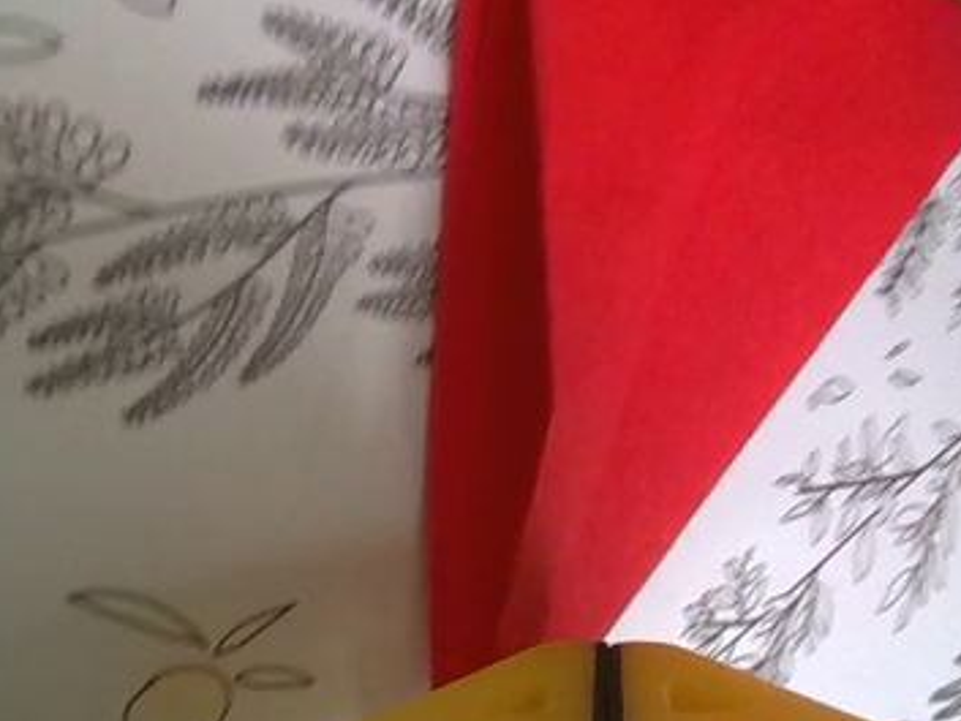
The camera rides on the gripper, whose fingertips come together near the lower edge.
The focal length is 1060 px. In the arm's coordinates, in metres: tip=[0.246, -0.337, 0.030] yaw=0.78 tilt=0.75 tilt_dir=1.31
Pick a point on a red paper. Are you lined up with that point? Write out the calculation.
Red paper: at (709, 107)
Going straight down, the gripper lands at: (518, 638)
Gap right in the image ≈ 0.025 m
Gap up in the image ≈ 0.052 m
Image right, in the arm's axes = (cos(yaw), sin(yaw)) = (cos(0.78), sin(0.78)) = (0.711, 0.703)
Image up, in the arm's axes = (-sin(yaw), cos(yaw)) = (-0.703, 0.711)
Move = gap right × image right + gap up × image up = 0.025 × (0.711, 0.703) + 0.052 × (-0.703, 0.711) = (-0.019, 0.055) m
Goal = tip + move = (0.246, -0.337) + (-0.019, 0.055) = (0.227, -0.282) m
Distance to move = √((-0.019)² + 0.055²) = 0.058 m
Lined up (within 0.02 m)? 0.058 ≥ 0.02, so no
